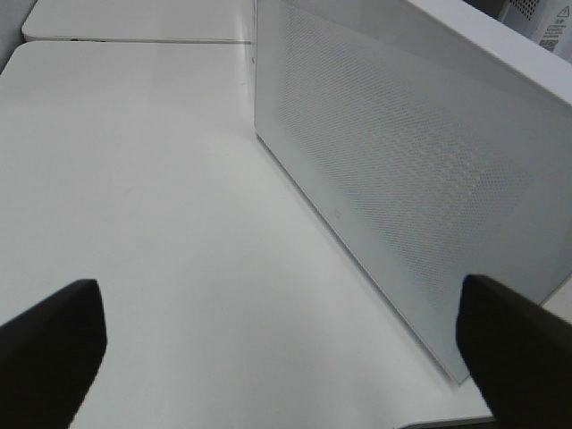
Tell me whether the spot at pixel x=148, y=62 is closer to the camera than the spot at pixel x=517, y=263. no
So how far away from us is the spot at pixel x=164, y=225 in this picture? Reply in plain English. The photo places the spot at pixel x=164, y=225 at a depth of 45.5 centimeters.
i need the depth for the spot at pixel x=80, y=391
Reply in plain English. Looking through the camera, the spot at pixel x=80, y=391 is about 10.8 centimeters away.
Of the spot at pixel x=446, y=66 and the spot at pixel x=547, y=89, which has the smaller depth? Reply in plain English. From the camera's viewpoint, the closer of the spot at pixel x=446, y=66 and the spot at pixel x=547, y=89 is the spot at pixel x=547, y=89.
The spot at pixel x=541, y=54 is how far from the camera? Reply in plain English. Looking through the camera, the spot at pixel x=541, y=54 is about 22.7 centimeters away.
